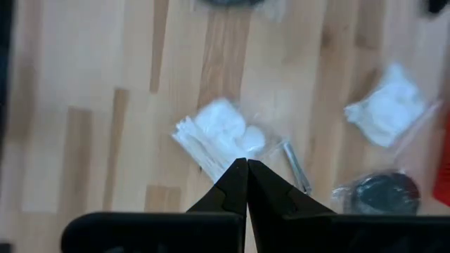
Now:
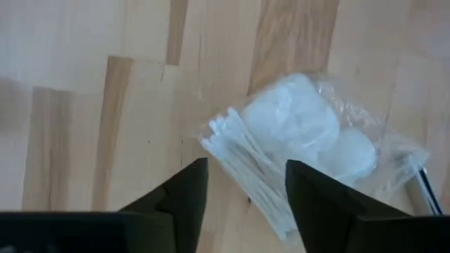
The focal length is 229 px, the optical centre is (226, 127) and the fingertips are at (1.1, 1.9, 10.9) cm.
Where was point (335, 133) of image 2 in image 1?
[242, 128]
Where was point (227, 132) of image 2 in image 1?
[186, 130]
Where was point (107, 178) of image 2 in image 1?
[115, 161]
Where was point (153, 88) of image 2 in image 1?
[143, 107]
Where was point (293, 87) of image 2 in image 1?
[219, 106]
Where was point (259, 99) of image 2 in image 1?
[202, 112]
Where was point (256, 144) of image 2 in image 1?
[202, 136]
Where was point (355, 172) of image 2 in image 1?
[254, 148]
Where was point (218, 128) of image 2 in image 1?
[181, 127]
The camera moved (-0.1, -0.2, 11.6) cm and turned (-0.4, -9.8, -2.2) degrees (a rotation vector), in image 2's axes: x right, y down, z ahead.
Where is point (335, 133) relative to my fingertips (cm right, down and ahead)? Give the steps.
Match in image 1: (242, 128)
Lens distortion: small
With the camera's turn undone = (242, 128) rotated by (0.4, 9.8, 2.2) degrees = (282, 128)
Shift in x = 282 − 335 = -53 px
Pixels from centre = 282 − 226 = 56 px
Depth = (focal length × move right − pixels from centre × move ahead) ÷ shift = (229 × (-0.1) − 56 × 11.6) ÷ (-53) = (-22.9 − 649.6) ÷ (-53) = -672.5 ÷ (-53) = 12.7 cm
Right of the camera = (x − centre x) × depth ÷ focal length = (335 − 226) × 12.7 ÷ 229 = 6.0 cm
Down from the camera = (y − centre y) × depth ÷ focal length = (133 − 127) × 12.7 ÷ 229 = 0.3 cm
Offset = (right, down, depth) − fingertips = (6.0, 0.3, 12.7) − (1.1, 1.9, 10.9) = (4.9, -1.6, 1.8) cm
Would closing now pinch that exact spot? no
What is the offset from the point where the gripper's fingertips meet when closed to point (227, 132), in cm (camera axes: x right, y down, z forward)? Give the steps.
Match in image 1: (186, 130)
Lens distortion: small
With the camera's turn undone = (186, 130) rotated by (0.4, 9.8, 2.2) degrees = (226, 128)
Shift in y = 128 − 132 = -4 px, too small to triangulate
Depth ≈ 12.5 cm
Right of the camera = (x − centre x) × depth ÷ focal length = (227 − 226) × 12.5 ÷ 229 = 0.1 cm
Down from the camera = (y − centre y) × depth ÷ focal length = (132 − 127) × 12.5 ÷ 229 = 0.3 cm
Offset = (right, down, depth) − fingertips = (0.1, 0.3, 12.5) − (1.1, 1.9, 10.9) = (-1.0, -1.6, 1.6) cm
Would closing now pinch that exact spot? no
